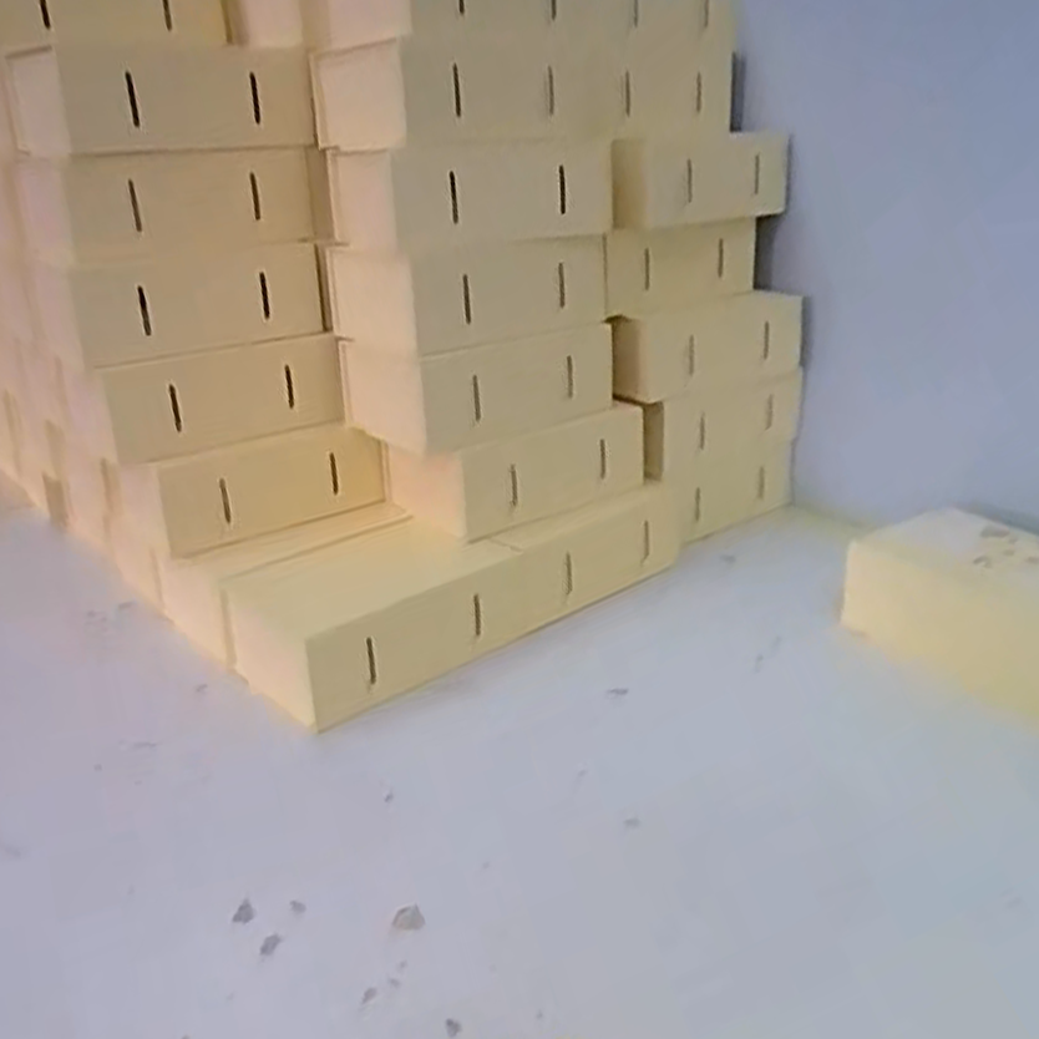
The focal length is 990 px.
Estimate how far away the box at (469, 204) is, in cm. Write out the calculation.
Edges: (331, 204), (611, 184)
Physical size ≈ 19.0 cm
Size in pixels = √((611 - 331)² + (204 - 184)²) = 281 px
Depth = focal length · physical size / size in pixels = 990 · 19.0 / 281 = 66.9 cm
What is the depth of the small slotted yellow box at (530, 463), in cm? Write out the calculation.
Edges: (392, 501), (644, 450)
Physical size ≈ 18.5 cm
Size in pixels = √((644 - 392)² + (501 - 450)²) = 257 px
Depth = focal length · physical size / size in pixels = 990 · 18.5 / 257 = 71.3 cm
